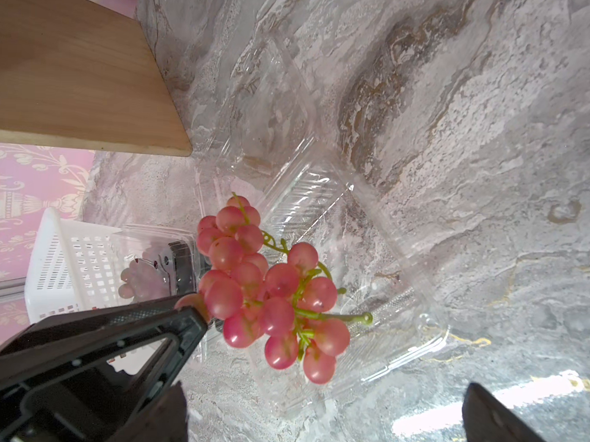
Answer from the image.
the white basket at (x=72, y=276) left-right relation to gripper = Left.
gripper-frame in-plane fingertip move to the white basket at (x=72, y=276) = Left: 30.4 cm, then down: 10.6 cm.
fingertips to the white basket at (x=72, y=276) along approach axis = 22.7 cm.
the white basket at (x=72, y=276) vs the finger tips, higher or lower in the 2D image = Higher.
